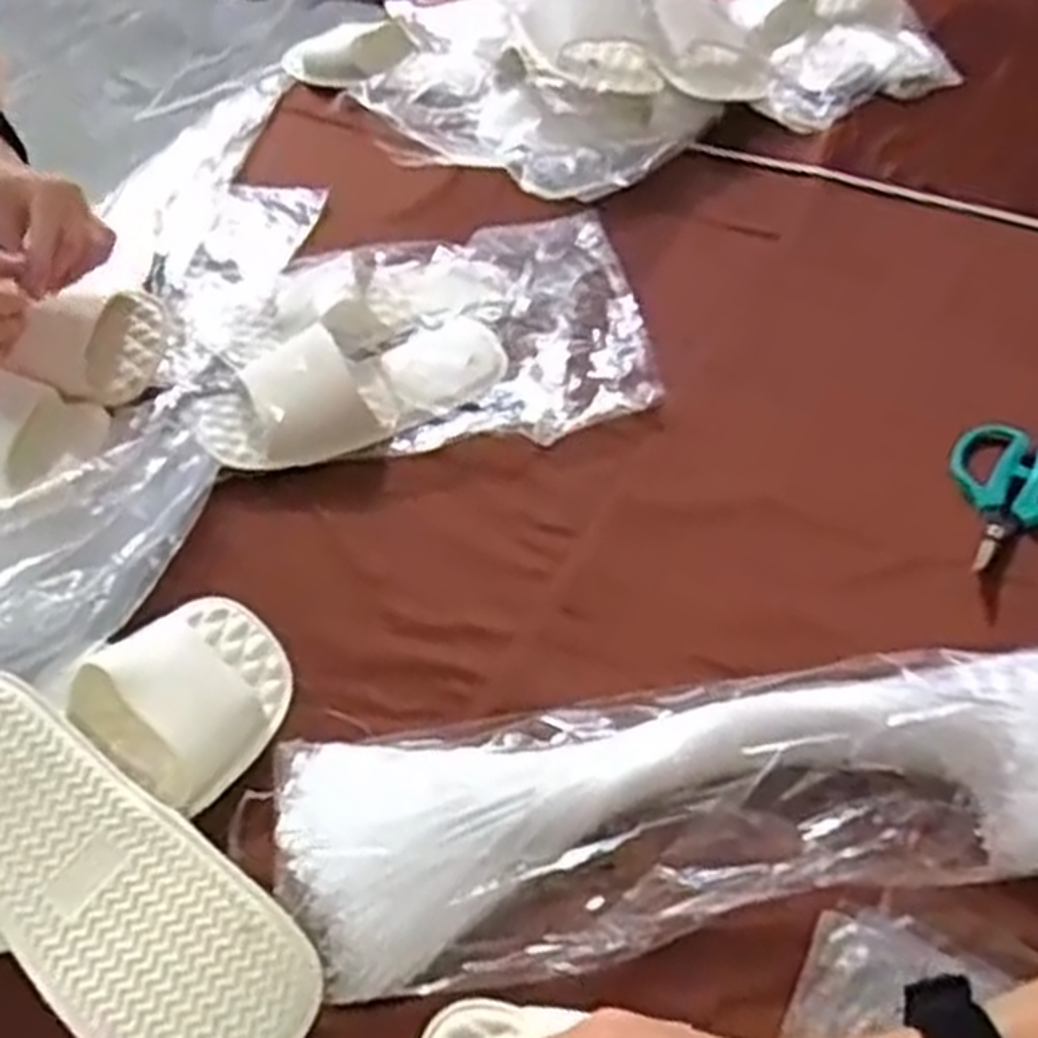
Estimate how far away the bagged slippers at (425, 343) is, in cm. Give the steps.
Edges: (188, 409), (651, 340)
Actual size ≈ 36.7 cm
Size in the image = √((651 − 188)² + (409 − 340)²) = 468 px
Focal length ≈ 1180 px
Distance = focal length × actual size / size in the image = 1180 × 36.7 / 468 = 92.5 cm
